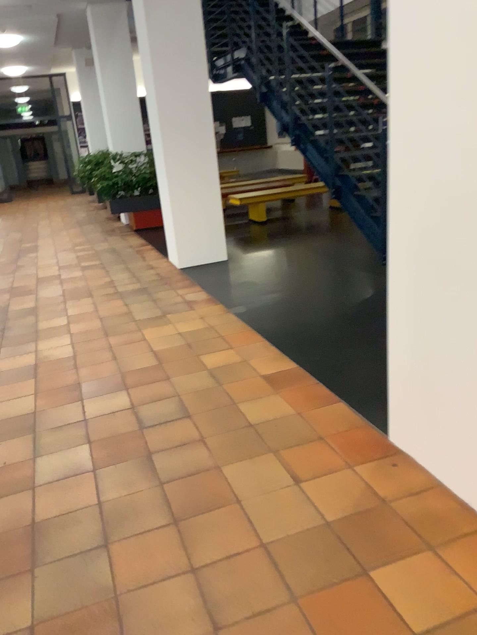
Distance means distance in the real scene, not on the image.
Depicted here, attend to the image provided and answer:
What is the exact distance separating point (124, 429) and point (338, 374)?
3.99 feet

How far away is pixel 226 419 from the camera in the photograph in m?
2.64

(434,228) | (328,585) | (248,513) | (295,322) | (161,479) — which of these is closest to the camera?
(328,585)

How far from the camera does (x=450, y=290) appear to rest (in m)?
1.77

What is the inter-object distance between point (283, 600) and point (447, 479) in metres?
0.79

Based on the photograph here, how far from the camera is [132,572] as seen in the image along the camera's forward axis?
68.9 inches

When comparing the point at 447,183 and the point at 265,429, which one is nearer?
the point at 447,183

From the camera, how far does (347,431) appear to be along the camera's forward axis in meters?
2.44

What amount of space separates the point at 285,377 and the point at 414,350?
113 centimetres

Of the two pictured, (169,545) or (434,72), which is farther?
(169,545)

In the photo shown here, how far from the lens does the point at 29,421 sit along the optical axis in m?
2.82

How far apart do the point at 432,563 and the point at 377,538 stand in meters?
0.19

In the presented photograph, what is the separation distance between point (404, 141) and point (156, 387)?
6.36 ft

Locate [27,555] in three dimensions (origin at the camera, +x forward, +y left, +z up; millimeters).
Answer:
(1880, 751, -878)

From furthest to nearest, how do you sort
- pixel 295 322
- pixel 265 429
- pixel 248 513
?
pixel 295 322
pixel 265 429
pixel 248 513

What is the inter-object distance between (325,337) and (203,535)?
6.26 feet

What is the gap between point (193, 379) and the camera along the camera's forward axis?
313 cm

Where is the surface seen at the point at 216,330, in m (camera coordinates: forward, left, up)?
(3.90, 0.16, -0.14)

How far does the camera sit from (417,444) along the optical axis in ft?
6.88

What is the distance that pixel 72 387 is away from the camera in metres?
3.18

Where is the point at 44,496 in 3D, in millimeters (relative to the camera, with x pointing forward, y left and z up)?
(2201, 807, -778)

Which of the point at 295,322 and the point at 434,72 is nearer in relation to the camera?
the point at 434,72

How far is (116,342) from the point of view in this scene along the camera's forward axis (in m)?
3.83
